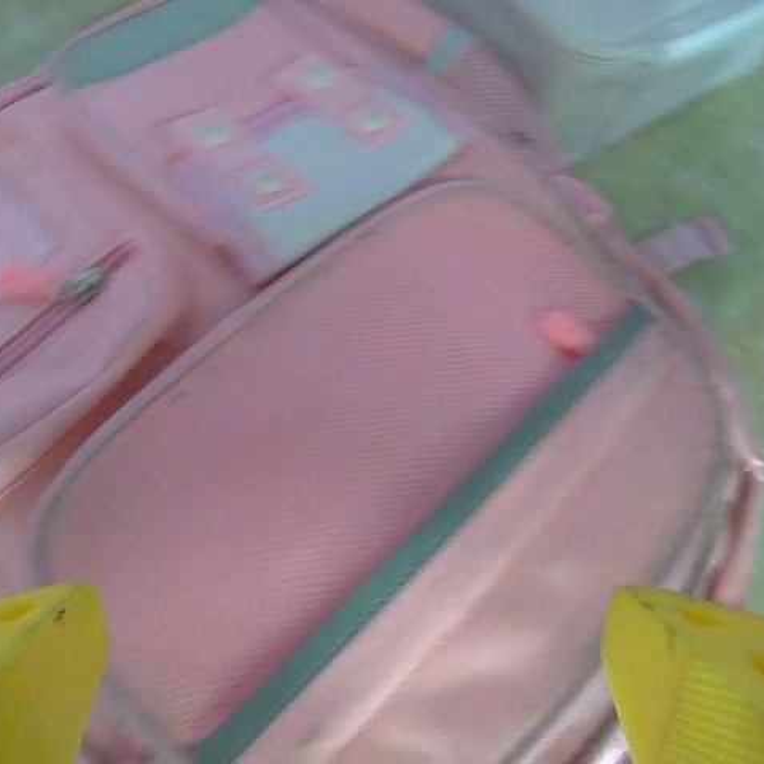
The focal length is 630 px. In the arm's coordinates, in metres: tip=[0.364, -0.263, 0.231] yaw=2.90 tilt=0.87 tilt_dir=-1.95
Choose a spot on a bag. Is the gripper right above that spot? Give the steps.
Bag: at (357, 529)
Spot straight below the gripper: (302, 591)
Gap right in the picture ≈ 0.017 m
Gap up in the picture ≈ 0.020 m
Picture right, in the arm's axes = (cos(yaw), sin(yaw)) = (cos(2.90), sin(2.90)) = (-0.971, 0.239)
Picture up, in the arm's axes = (-sin(yaw), cos(yaw)) = (-0.239, -0.971)
Move = gap right * picture right + gap up * picture up = 0.017 * (-0.971, 0.239) + 0.020 * (-0.239, -0.971) = (-0.021, -0.015) m
New position = tip + move = (0.364, -0.263) + (-0.021, -0.015) = (0.343, -0.278) m
Length of the move = sqrt((-0.021)^2 + (-0.015)^2) = 0.026 m
Lined up (within 0.02 m)? 0.026 >= 0.02, so no
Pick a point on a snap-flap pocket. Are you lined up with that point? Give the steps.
Snap-flap pocket: at (0, 295)
Spot straight below the gripper: (302, 591)
Gap right in the picture ≈ -0.108 m
Gap up in the picture ≈ 0.095 m
Picture right, in the arm's axes = (cos(yaw), sin(yaw)) = (cos(2.90), sin(2.90)) = (-0.971, 0.239)
Picture up, in the arm's axes = (-sin(yaw), cos(yaw)) = (-0.239, -0.971)
Move = gap right * picture right + gap up * picture up = -0.108 * (-0.971, 0.239) + 0.095 * (-0.239, -0.971) = (0.082, -0.118) m
New position = tip + move = (0.364, -0.263) + (0.082, -0.118) = (0.446, -0.381) m
Length of the move = sqrt(0.082^2 + (-0.118)^2) = 0.144 m
Lined up (within 0.02 m)? 0.144 >= 0.02, so no
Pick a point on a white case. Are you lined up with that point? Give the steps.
White case: at (608, 64)
Spot straight below the gripper: (302, 591)
Gap right in the picture ≈ 0.146 m
Gap up in the picture ≈ 0.253 m
Picture right, in the arm's axes = (cos(yaw), sin(yaw)) = (cos(2.90), sin(2.90)) = (-0.971, 0.239)
Picture up, in the arm's axes = (-sin(yaw), cos(yaw)) = (-0.239, -0.971)
Move = gap right * picture right + gap up * picture up = 0.146 * (-0.971, 0.239) + 0.253 * (-0.239, -0.971) = (-0.202, -0.211) m
New position = tip + move = (0.364, -0.263) + (-0.202, -0.211) = (0.162, -0.474) m
Length of the move = sqrt((-0.202)^2 + (-0.211)^2) = 0.292 m
Lined up (within 0.02 m)? 0.292 >= 0.02, so no
